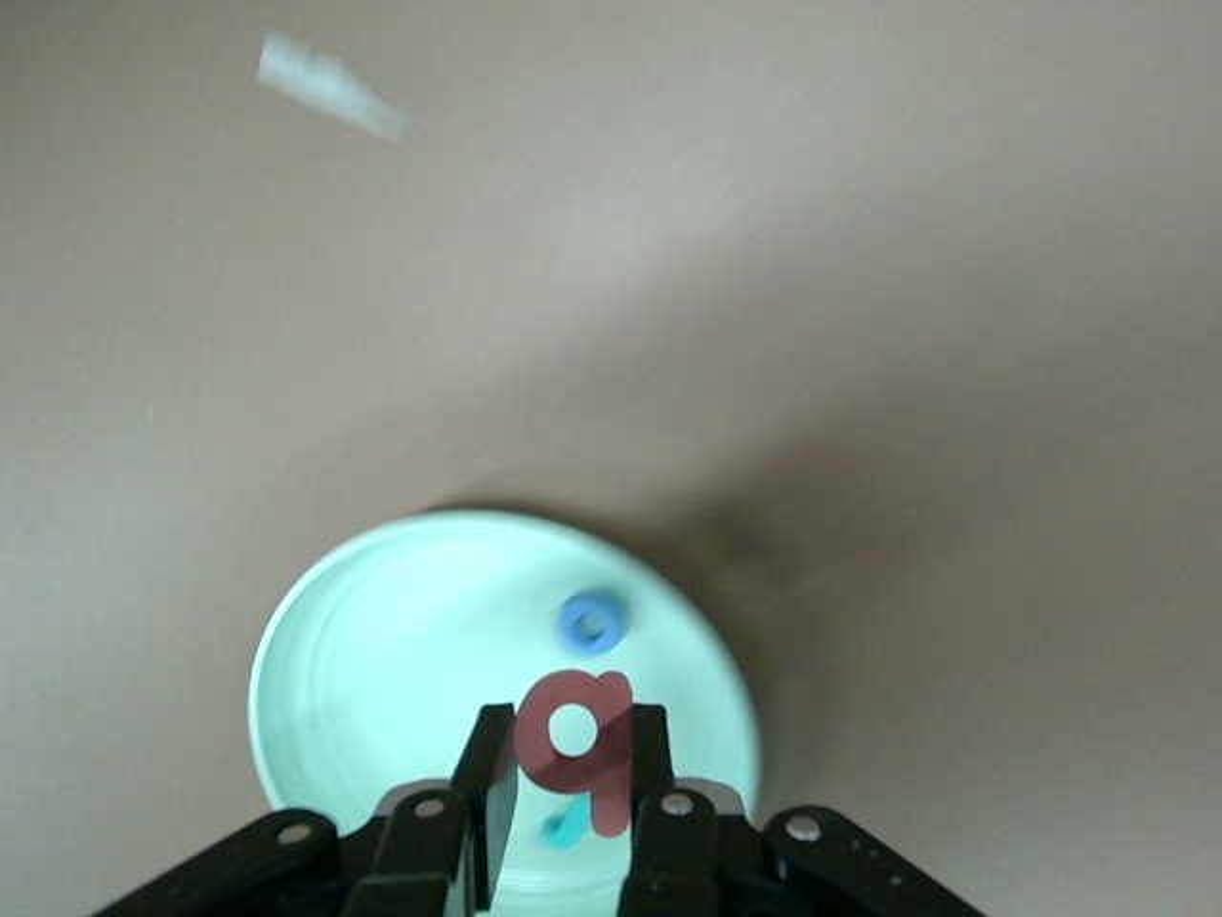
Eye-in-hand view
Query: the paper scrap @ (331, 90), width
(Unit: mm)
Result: approximately 18 millimetres
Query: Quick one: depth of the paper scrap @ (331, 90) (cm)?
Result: approximately 25.1 centimetres
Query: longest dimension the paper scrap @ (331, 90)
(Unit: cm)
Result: approximately 5.6 centimetres
